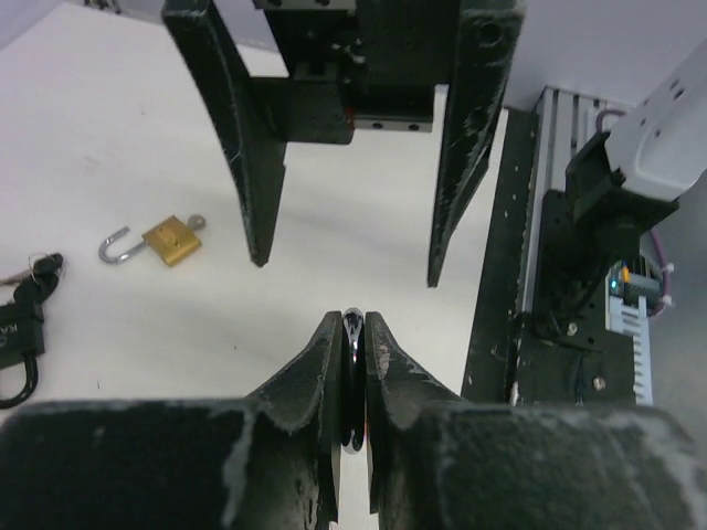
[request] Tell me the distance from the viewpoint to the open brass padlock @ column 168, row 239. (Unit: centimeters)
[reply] 43.3
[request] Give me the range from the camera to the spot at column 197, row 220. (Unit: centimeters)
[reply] 46.0
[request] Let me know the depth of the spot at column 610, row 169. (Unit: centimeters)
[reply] 34.1
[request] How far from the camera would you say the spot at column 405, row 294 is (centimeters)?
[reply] 43.8
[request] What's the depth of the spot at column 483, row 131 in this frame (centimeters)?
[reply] 17.4
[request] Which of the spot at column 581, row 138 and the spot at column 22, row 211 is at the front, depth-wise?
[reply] spot at column 22, row 211
